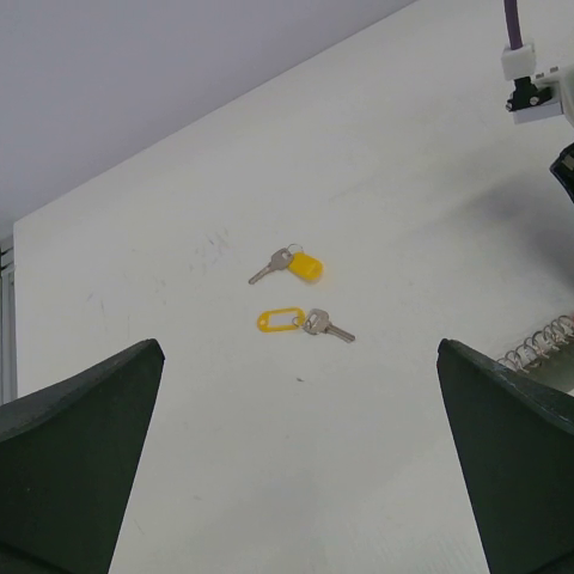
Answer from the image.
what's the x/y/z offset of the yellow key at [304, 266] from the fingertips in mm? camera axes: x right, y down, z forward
3, -46, 321
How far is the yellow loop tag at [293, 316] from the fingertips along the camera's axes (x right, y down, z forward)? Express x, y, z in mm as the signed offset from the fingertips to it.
-7, 4, 303
